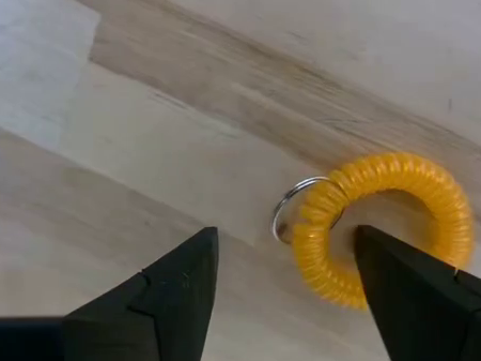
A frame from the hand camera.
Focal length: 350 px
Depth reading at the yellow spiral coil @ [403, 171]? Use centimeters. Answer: 10.1 cm
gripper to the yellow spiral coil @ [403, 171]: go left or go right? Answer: right
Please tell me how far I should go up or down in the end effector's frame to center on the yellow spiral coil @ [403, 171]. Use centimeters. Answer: up by 2.4 cm
